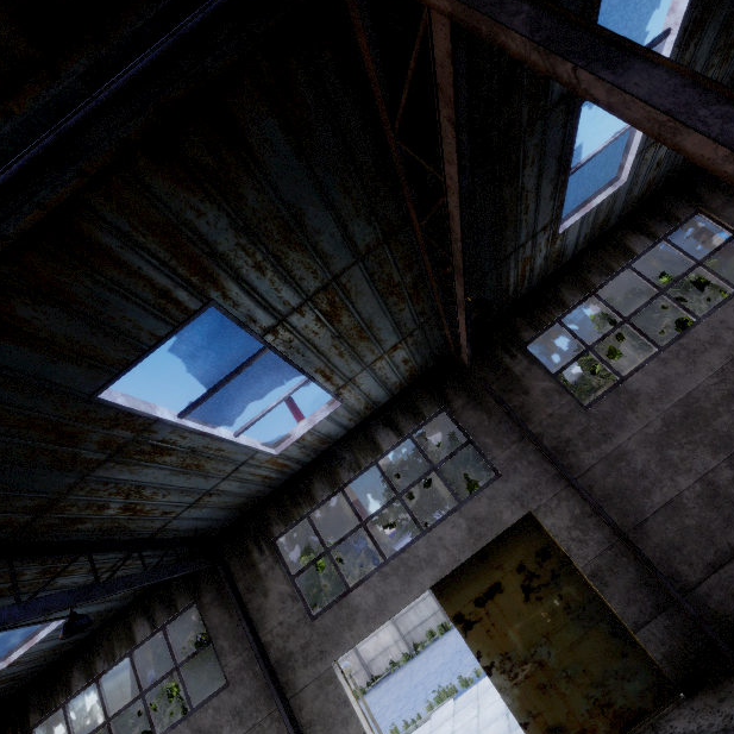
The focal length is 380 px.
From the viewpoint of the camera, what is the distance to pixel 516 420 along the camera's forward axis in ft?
28.7

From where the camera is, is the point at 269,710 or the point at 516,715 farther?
the point at 269,710

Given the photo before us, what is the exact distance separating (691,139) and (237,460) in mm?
8109

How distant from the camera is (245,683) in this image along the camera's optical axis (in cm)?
887

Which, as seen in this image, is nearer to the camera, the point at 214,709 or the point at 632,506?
the point at 632,506

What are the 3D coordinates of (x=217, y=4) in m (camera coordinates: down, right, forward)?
(-2.72, -1.12, 2.84)

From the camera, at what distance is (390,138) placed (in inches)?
173

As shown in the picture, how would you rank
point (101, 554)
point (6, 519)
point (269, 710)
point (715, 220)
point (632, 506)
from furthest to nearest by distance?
point (715, 220) > point (269, 710) > point (632, 506) > point (101, 554) > point (6, 519)

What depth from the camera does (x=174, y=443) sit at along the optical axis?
252 inches

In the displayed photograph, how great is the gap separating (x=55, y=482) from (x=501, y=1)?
24.0 ft

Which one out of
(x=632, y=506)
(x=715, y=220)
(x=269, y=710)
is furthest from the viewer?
(x=715, y=220)

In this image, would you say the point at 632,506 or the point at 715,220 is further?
the point at 715,220

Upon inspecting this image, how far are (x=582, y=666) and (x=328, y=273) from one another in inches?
354

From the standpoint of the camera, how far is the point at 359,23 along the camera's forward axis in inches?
131

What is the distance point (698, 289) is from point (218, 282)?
110 feet

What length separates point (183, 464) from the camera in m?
7.01

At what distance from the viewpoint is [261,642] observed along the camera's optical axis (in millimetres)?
9025

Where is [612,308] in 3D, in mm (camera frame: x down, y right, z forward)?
(-1430, 5981, 9234)

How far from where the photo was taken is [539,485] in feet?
27.8

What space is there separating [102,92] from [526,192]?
246 inches

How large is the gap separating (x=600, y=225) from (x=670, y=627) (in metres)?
8.73

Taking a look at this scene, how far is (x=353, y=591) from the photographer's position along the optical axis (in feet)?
29.0

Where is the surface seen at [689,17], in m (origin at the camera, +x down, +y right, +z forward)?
(-5.38, 4.95, 5.78)
